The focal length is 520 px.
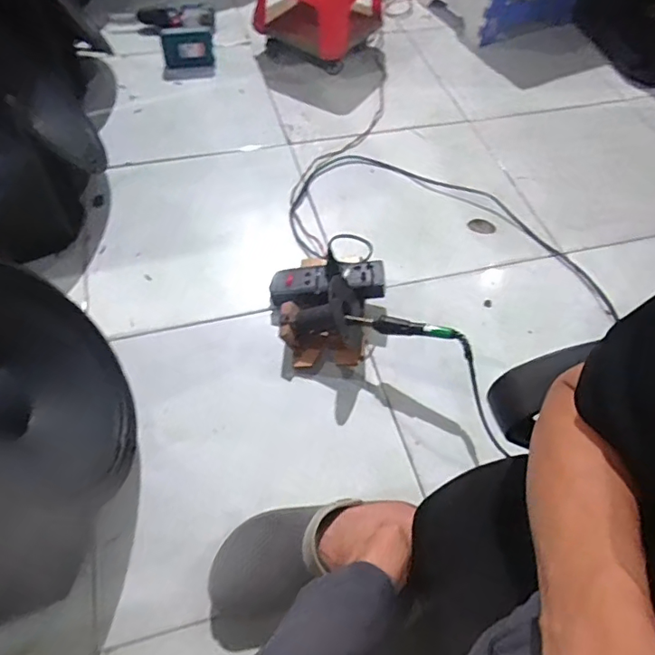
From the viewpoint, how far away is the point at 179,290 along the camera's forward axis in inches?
33.09

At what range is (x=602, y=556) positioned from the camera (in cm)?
22.9

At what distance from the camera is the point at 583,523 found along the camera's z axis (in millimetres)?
254

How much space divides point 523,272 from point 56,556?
0.767 m

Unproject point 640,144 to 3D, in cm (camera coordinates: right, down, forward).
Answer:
(63.9, -37.5, 106.8)

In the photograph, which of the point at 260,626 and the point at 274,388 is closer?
the point at 260,626

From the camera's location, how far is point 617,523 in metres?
0.250

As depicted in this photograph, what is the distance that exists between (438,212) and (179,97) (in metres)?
0.600

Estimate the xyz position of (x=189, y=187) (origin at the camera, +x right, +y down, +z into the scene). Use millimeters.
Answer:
(-247, -251, 937)

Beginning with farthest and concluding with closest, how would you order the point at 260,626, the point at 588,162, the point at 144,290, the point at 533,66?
the point at 533,66 > the point at 588,162 > the point at 144,290 > the point at 260,626

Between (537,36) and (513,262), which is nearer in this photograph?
(513,262)

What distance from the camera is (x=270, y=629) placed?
22.42 inches

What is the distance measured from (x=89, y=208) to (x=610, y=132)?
103.6 centimetres

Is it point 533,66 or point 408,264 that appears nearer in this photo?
point 408,264

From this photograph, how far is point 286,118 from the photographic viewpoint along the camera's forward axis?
42.33 inches

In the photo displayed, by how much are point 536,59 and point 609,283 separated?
27.40 inches

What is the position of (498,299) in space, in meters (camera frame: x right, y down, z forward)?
(0.272, -0.045, 0.833)

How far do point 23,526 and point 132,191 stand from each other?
0.593 m

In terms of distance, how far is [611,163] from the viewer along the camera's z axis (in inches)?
40.78

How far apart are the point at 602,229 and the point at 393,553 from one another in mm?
713

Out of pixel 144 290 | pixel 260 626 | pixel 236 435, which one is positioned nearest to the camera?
pixel 260 626

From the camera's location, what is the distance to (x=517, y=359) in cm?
77.1

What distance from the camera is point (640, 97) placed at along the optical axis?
1179 mm
